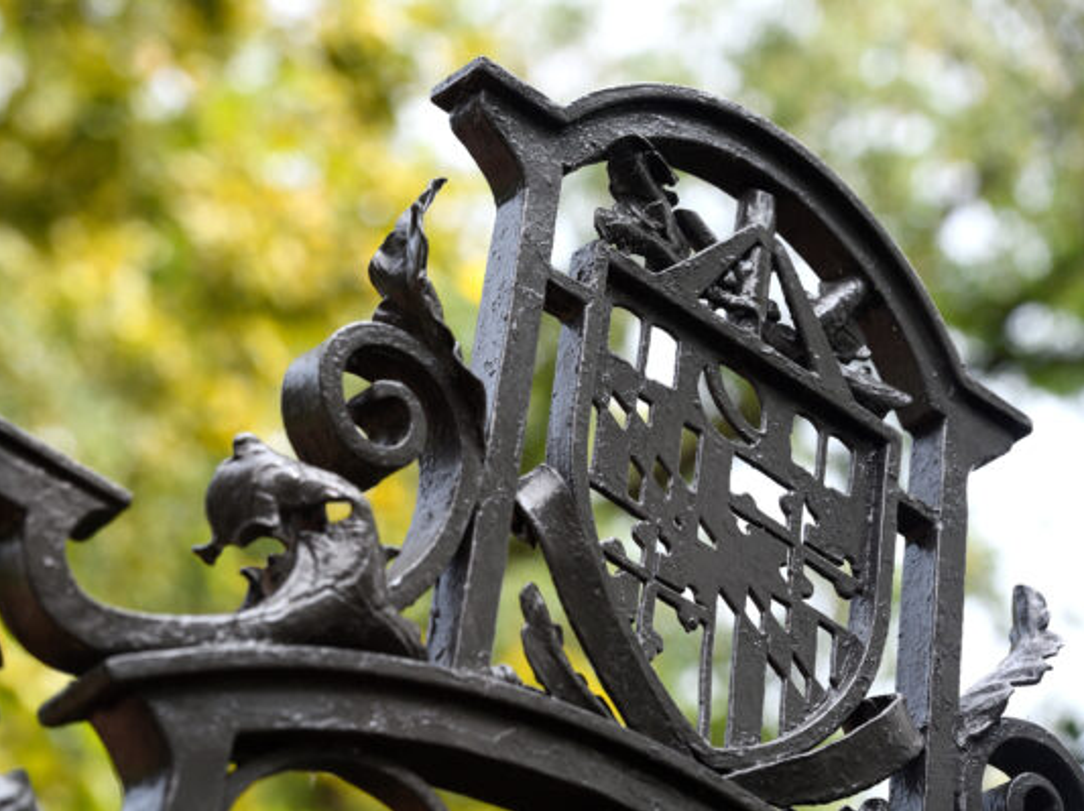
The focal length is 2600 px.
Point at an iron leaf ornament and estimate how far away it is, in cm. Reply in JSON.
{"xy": [417, 291], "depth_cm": 184.3}
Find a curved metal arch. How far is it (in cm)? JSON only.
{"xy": [731, 169], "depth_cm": 215.3}
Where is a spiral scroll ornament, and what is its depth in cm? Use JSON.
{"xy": [395, 407], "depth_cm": 183.8}
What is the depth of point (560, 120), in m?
2.004
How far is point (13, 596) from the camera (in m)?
1.642
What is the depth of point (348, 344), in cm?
181.2
